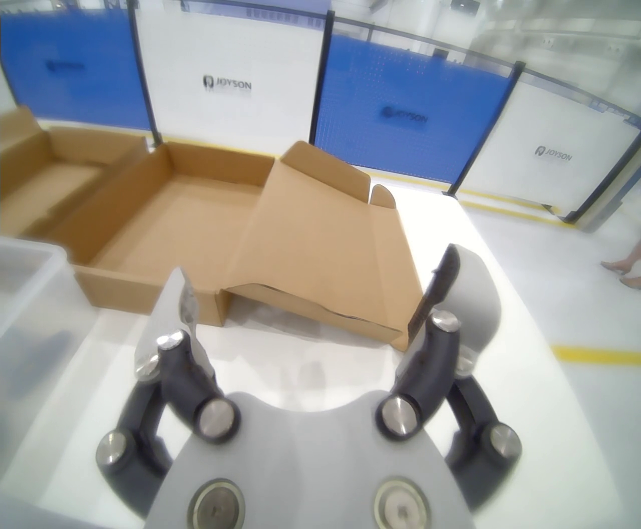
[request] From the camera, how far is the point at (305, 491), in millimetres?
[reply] around 48 mm
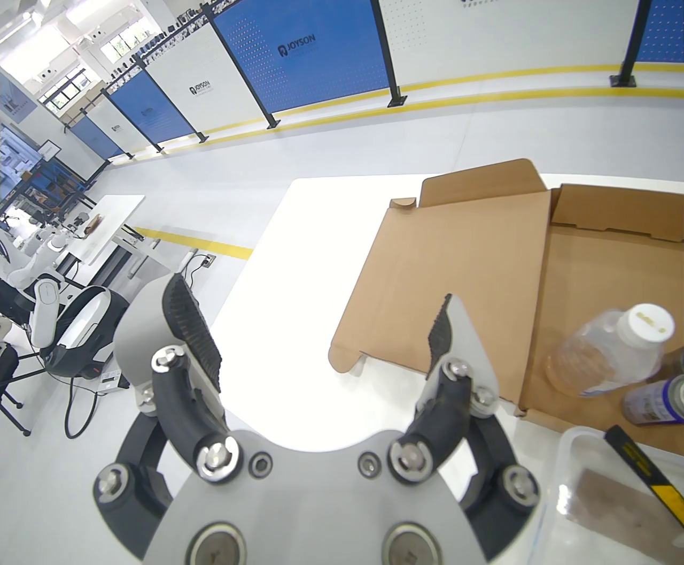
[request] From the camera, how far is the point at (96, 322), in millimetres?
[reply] around 1764 mm
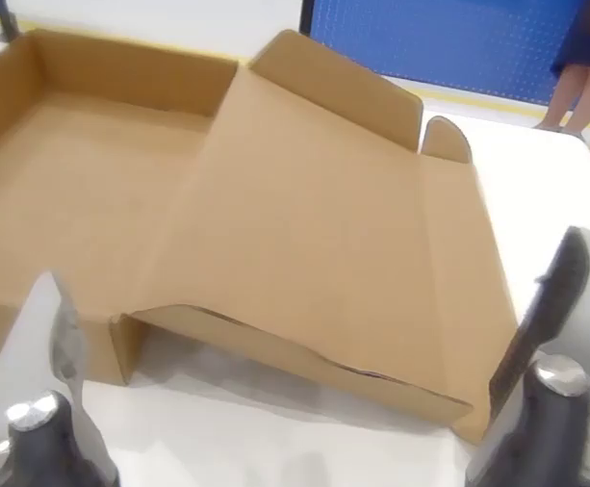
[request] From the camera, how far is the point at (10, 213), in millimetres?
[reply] around 371 mm
